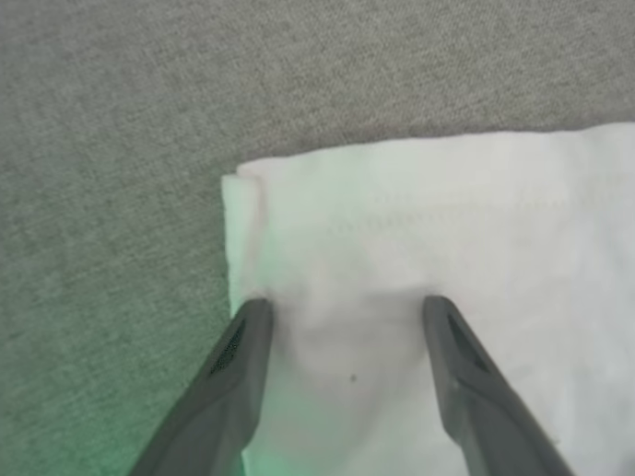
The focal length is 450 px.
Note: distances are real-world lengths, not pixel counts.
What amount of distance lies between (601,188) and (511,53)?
2.03 inches

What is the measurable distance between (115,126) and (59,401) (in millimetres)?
70

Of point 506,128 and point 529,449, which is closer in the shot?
point 529,449

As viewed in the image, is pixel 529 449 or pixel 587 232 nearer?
pixel 529 449

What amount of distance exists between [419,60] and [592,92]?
5.8cm

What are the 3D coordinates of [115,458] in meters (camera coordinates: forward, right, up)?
(0.114, -0.049, -0.054)

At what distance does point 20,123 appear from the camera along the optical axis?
11.8cm

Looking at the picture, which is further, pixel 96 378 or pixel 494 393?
pixel 96 378

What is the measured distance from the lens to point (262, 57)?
13.0cm

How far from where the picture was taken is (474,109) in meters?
0.135

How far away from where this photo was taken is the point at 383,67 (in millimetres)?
134

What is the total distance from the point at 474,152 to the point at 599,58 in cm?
6.6

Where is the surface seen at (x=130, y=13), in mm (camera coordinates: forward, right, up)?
(123, -50, 60)

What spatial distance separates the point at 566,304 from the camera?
11.7cm

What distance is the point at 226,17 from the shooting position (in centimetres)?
12.8

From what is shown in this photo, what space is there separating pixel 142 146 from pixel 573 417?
13.5 centimetres

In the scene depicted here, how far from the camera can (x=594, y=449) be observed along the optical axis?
0.113 meters

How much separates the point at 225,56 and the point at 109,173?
1.77 inches

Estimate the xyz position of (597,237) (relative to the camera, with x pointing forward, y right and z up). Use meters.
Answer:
(0.119, 0.078, 0.000)

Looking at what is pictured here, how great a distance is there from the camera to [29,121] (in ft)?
0.387

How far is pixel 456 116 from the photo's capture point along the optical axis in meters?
0.134
